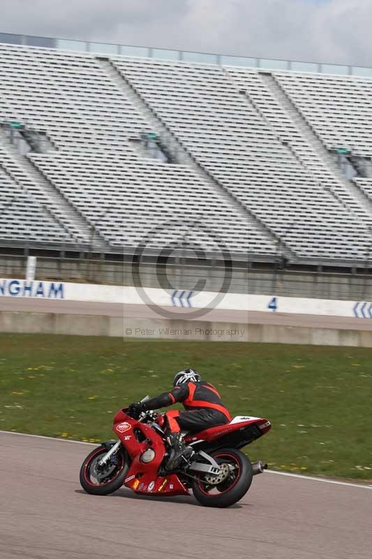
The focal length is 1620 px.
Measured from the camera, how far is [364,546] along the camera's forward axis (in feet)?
39.6

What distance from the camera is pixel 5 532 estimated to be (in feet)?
37.8

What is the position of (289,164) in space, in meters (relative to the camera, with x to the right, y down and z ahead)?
(5.01, -5.57, 78.69)

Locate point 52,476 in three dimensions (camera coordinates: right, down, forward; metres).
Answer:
(-1.38, 2.04, 16.77)

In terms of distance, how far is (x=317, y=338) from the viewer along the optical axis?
44000mm

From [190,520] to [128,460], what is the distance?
228 cm

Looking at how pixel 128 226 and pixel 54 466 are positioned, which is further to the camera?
pixel 128 226

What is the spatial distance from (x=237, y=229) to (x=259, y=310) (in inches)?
615

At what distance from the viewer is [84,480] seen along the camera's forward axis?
1541cm

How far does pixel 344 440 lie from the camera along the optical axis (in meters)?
23.7

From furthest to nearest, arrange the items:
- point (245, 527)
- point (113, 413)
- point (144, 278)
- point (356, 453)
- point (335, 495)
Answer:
point (144, 278) → point (113, 413) → point (356, 453) → point (335, 495) → point (245, 527)

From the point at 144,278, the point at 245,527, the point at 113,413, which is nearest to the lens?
the point at 245,527

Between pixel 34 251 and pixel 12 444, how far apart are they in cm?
4356

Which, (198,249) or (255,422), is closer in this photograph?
(255,422)

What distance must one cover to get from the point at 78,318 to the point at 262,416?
16.2 meters

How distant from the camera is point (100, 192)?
70.4m

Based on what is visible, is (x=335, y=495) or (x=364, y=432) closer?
(x=335, y=495)

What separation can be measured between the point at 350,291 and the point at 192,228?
7.20 m

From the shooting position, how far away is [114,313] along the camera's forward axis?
5041cm

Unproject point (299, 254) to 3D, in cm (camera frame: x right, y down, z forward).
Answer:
(487, -107, 6981)

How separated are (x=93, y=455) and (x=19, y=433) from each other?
7835 mm

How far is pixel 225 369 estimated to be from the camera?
34031 mm

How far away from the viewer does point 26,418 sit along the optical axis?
25.5 m
